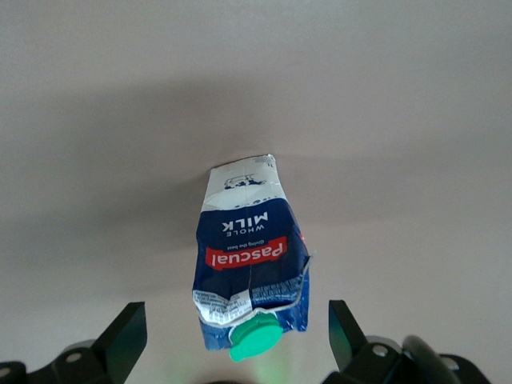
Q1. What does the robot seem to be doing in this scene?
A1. Reaching for an item to grasp

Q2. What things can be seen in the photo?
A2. A blue and white milk carton with a green cap lies on a plain pale surface, with two dark gripper fingers at the bottom edge.

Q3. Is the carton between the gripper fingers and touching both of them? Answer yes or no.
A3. No

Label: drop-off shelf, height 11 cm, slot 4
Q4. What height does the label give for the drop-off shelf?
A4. 11 cm

